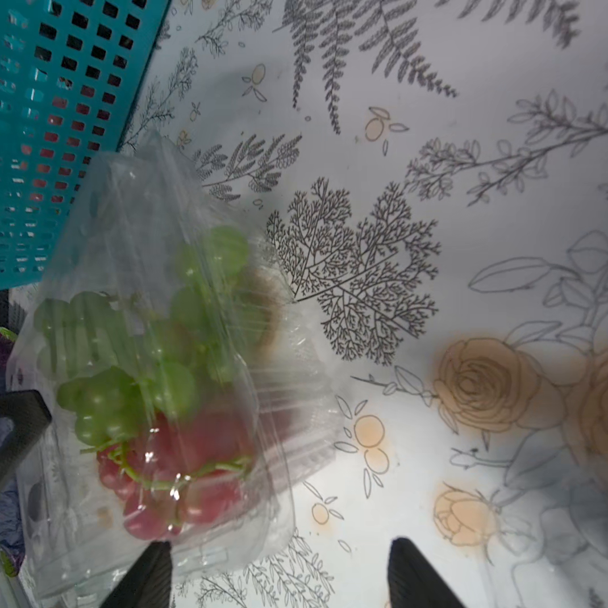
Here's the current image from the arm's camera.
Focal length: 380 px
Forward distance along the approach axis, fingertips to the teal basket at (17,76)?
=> It's 175 mm.
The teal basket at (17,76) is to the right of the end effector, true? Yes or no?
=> no
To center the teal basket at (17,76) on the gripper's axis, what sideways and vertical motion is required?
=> You'd move 138 mm left and 116 mm up.
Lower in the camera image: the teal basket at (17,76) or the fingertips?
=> In the camera image, the fingertips appear lower than the teal basket at (17,76).
